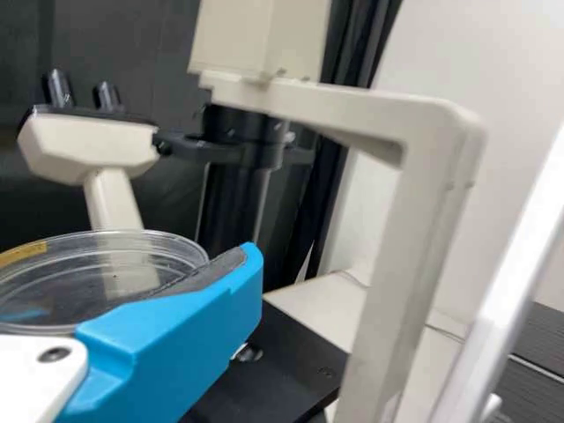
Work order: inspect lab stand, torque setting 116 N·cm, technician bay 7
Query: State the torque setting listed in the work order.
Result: 116 N·cm
Query: Which is the closer of the two, the microscope at [414, 203] or the spot at pixel [306, 40]?
Result: the microscope at [414, 203]
Query: Along the viewing direction, how far away is the spot at pixel [253, 88]?
Result: 251 millimeters
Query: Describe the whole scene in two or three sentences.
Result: A piece of beige and black laboratory equipment with an eyepiece-like head stands in front of a dark curtain and a pale wall. In the foreground, a bright blue gripper finger with a grey pad is next to a clear, round, shallow dish.
Query: The spot at pixel [382, 275] or the spot at pixel [233, 395]: which one is nearer the camera?
Result: the spot at pixel [382, 275]
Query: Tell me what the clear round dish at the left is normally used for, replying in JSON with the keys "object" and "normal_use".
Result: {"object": "petri dish", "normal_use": "holding and growing samples such as cell or bacterial cultures"}
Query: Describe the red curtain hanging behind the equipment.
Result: The curtain behind the equipment is black, not red.
Query: Which one is less deep in the scene, the spot at pixel [414, 179] or the spot at pixel [312, 38]?
Result: the spot at pixel [414, 179]
